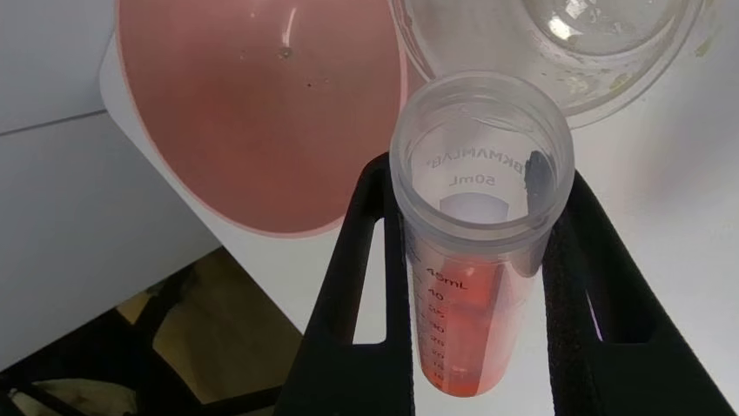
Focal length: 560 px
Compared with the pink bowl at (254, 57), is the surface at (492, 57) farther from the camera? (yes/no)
No

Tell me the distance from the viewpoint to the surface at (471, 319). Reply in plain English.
12.2 centimeters or so.

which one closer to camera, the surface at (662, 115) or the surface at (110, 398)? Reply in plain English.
The surface at (662, 115) is closer to the camera.

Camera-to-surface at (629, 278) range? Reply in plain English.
The depth is 8.5 centimeters.

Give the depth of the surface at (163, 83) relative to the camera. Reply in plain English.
Somewhere near 27.8 centimeters.

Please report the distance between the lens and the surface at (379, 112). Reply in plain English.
Depth: 28.4 centimeters.

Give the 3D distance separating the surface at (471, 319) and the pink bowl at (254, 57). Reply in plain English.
22.1 centimeters

